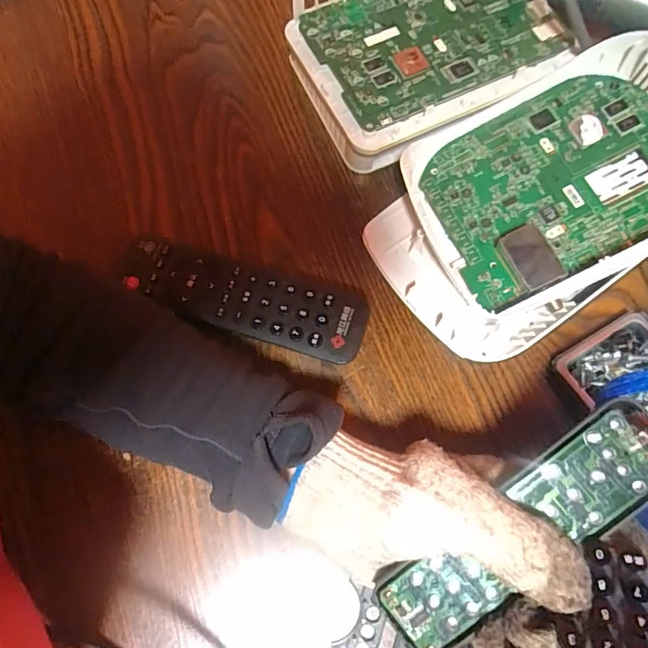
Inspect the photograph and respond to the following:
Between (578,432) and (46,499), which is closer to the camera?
(578,432)

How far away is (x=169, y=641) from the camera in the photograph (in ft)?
0.846

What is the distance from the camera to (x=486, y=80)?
0.301 meters

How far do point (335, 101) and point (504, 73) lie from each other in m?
0.110

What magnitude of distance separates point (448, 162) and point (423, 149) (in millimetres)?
19

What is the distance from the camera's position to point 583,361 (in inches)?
11.40

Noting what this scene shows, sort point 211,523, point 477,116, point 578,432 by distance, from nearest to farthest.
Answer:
point 578,432 < point 211,523 < point 477,116

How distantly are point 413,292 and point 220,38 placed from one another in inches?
9.58

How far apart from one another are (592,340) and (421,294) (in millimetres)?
108

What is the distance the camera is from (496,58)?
0.303 m

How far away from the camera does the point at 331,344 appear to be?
10.91 inches

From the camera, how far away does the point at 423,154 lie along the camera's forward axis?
1.013 ft

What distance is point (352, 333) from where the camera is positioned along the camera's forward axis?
0.278 metres

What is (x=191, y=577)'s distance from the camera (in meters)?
0.266

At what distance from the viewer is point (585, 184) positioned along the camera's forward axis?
0.950 ft

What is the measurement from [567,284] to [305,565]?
0.721ft

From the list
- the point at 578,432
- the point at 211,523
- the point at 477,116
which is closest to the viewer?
the point at 578,432

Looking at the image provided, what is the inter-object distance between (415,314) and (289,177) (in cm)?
13.5

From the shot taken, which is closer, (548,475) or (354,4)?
(548,475)

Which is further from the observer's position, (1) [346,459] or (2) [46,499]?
(2) [46,499]

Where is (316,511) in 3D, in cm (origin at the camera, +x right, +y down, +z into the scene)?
(-0.4, 9.2, 23.2)

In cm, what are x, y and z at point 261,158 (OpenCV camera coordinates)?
(-4.5, -12.0, 34.0)

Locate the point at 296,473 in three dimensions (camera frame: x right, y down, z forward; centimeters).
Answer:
(-1.3, 7.4, 23.2)
